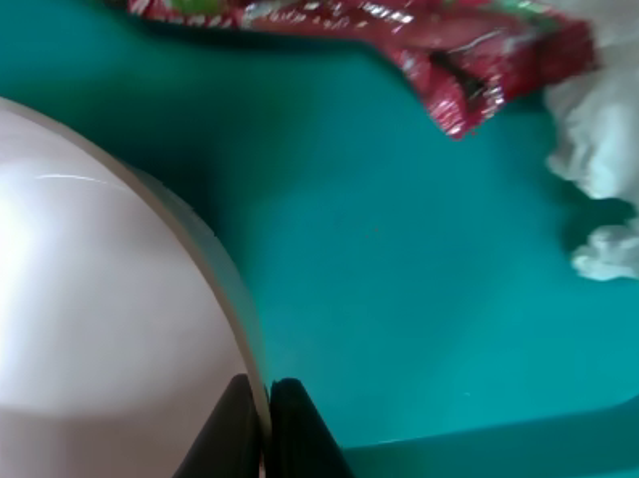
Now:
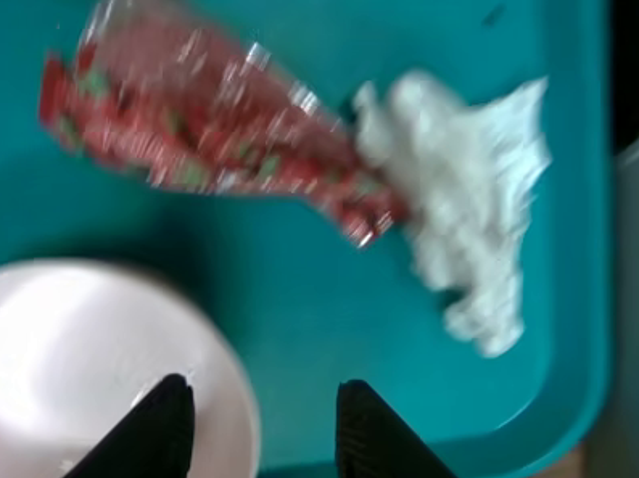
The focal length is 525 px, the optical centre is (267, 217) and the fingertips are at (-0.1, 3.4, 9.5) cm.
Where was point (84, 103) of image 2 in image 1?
out of view
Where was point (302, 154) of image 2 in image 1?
out of view
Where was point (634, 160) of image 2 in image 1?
out of view
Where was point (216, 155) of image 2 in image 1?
out of view
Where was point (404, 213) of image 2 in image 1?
[564, 63]
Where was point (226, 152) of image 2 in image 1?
out of view
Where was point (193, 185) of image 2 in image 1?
[202, 13]
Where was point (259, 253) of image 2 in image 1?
[302, 141]
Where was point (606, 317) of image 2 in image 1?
out of view
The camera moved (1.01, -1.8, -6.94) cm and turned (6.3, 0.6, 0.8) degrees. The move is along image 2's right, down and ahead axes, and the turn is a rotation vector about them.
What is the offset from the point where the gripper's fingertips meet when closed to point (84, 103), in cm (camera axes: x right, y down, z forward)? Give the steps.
Same point in image 1: out of view, so can't triangulate
Estimated depth ≈ 16.7 cm
Right of the camera = (x - centre x) * depth / focal length = (84 - 267) * 16.7 / 525 = -5.8 cm
Down from the camera = (y - centre y) * depth / focal length = (103 - 217) * 16.7 / 525 = -3.6 cm
From the fingertips = (right, down, depth) - fingertips = (-5.8, -3.6, 16.7) - (-0.1, 3.4, 9.5) = (-5.7, -7.0, 7.2) cm
Between the fingers? no
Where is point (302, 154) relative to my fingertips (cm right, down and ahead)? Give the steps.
Same point in image 1: out of view, so can't triangulate
Estimated depth ≈ 17.1 cm
Right of the camera = (x - centre x) * depth / focal length = (302 - 267) * 17.1 / 525 = 1.1 cm
Down from the camera = (y - centre y) * depth / focal length = (154 - 217) * 17.1 / 525 = -2.1 cm
From the fingertips = (right, down, depth) - fingertips = (1.1, -2.1, 17.1) - (-0.1, 3.4, 9.5) = (1.2, -5.5, 7.6) cm
Between the fingers? no
